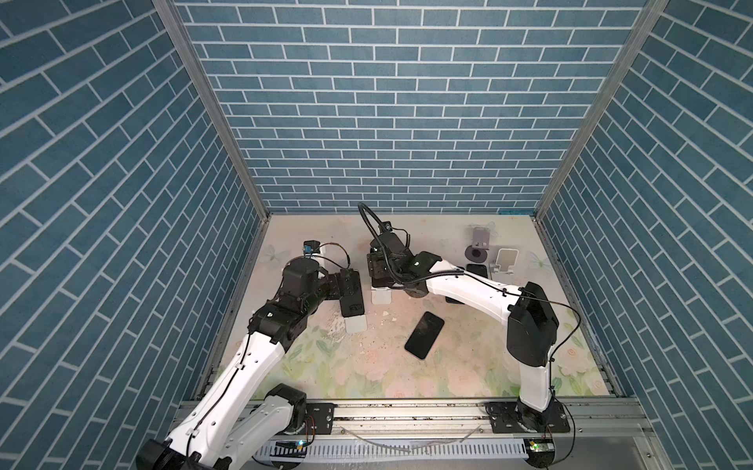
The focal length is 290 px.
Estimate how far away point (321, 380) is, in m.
0.817
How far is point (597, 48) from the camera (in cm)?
80.7
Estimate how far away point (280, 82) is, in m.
0.865
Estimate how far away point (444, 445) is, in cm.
71.8
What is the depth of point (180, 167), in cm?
78.2
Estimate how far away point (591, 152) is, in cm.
96.9
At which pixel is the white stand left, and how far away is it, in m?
(357, 324), 0.918 m
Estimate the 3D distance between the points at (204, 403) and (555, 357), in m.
0.894
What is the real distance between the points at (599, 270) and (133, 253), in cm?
126.7
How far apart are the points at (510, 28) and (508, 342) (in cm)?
79.2
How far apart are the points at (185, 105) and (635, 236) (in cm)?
130.4
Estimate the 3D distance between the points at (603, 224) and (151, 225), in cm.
125.2
